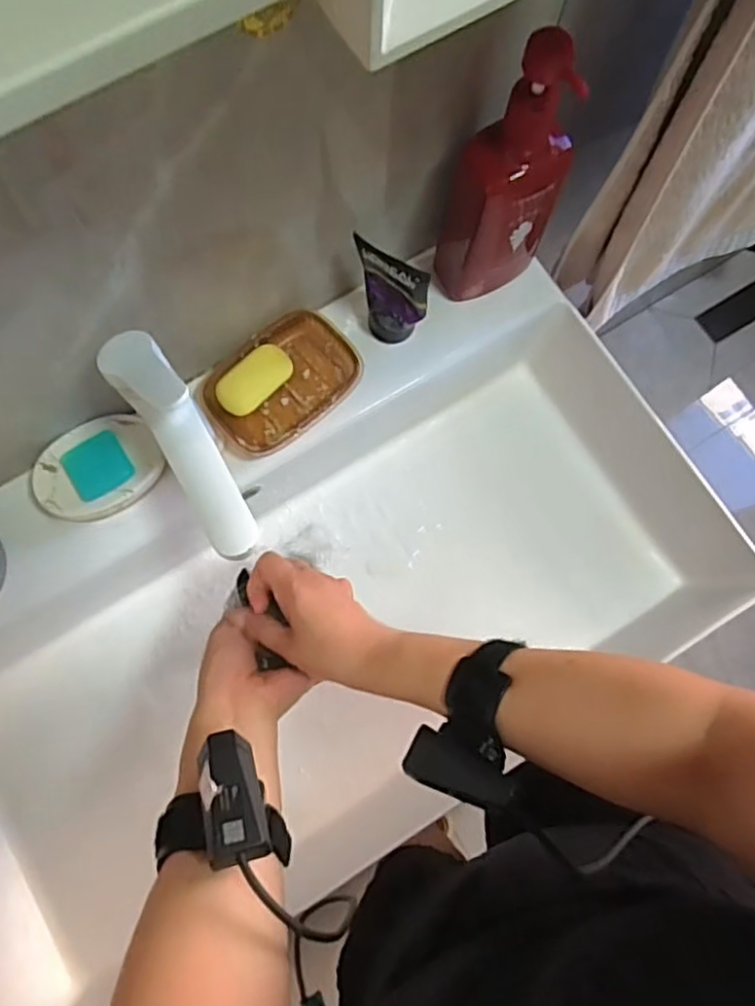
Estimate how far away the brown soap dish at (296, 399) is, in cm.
62.9
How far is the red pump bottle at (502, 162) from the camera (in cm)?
54.6
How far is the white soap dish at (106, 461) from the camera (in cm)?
60.1
